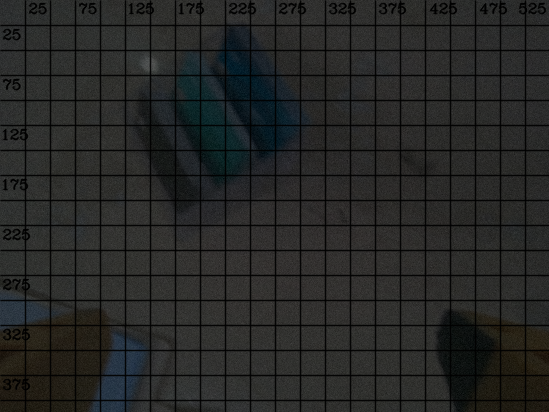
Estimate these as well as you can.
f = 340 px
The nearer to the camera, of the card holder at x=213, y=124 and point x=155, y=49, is the card holder at x=213, y=124.
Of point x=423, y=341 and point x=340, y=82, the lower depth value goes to point x=423, y=341.
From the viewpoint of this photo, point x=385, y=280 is 250 millimetres away.
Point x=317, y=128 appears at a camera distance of 281 millimetres.
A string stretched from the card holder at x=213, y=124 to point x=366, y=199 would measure 129 millimetres.
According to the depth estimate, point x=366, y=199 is 265 millimetres from the camera.
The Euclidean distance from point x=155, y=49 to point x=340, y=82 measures 173 millimetres.
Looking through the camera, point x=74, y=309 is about 263 millimetres away.
